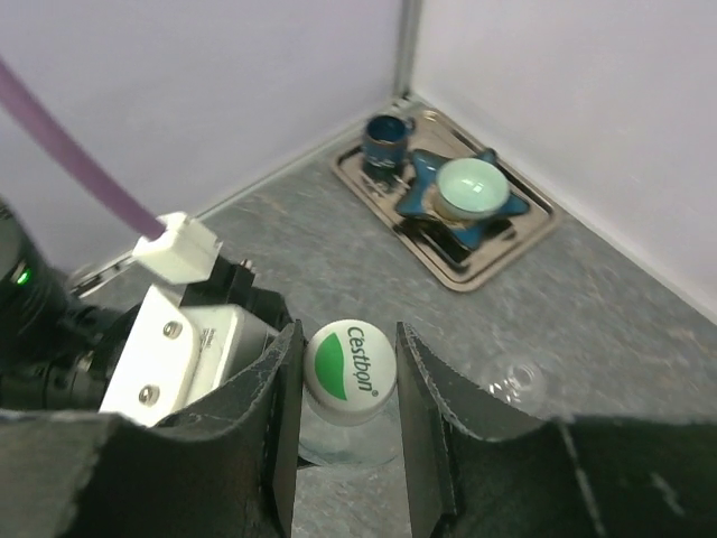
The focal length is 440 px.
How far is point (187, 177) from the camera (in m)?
0.723
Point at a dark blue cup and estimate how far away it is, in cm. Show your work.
Pixel: (387, 133)
Edge pixels: (382, 167), (391, 115)
Span in the image = √((391 − 382)² + (167 − 115)²) = 53 px
Real span ≈ 9.1 cm
Distance = focal length × real span ÷ span in the image = 440 × 9.1 ÷ 53 = 75.5 cm
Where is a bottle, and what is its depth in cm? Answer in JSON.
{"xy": [350, 408], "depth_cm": 13.9}
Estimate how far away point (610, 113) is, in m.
0.622
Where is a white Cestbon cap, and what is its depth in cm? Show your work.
Pixel: (350, 359)
Edge pixels: (350, 319), (350, 425)
Span in the image = 425 − 319 = 106 px
Real span ≈ 3.4 cm
Distance = focal length × real span ÷ span in the image = 440 × 3.4 ÷ 106 = 14.1 cm
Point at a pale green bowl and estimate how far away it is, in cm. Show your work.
Pixel: (474, 189)
Edge pixels: (438, 191), (508, 186)
Span in the image = √((508 − 438)² + (191 − 186)²) = 70 px
Real span ≈ 11.0 cm
Distance = focal length × real span ÷ span in the image = 440 × 11.0 ÷ 70 = 69.1 cm
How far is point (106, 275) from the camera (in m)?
0.681
